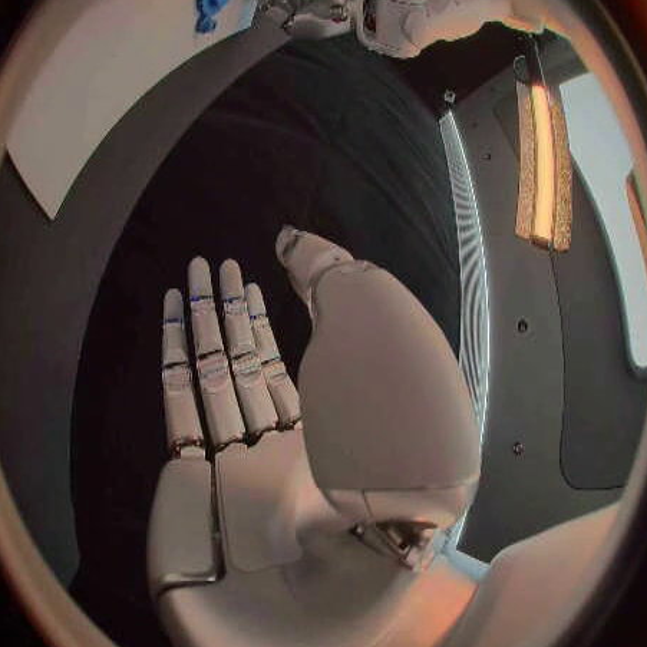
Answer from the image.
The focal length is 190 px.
Relative to the camera, is the surface at (398,200) farther off than the surface at (322,182)?
a) No
b) Yes
Answer: b
Relative to the camera, is the surface at (362,224) farther off than the surface at (264,217)?
a) Yes
b) No
Answer: a
Can you tell how far the surface at (419,187) is from the camera?
a) 117.4 centimeters
b) 208.9 centimeters
Answer: a
depth from camera for the surface at (421,238)
a) 218.8 centimeters
b) 108.7 centimeters
Answer: b
How far does the camera sit from the surface at (412,147)?
a) 62.7 centimeters
b) 123.1 centimeters
c) 241.7 centimeters
d) 32.0 centimeters
Answer: b
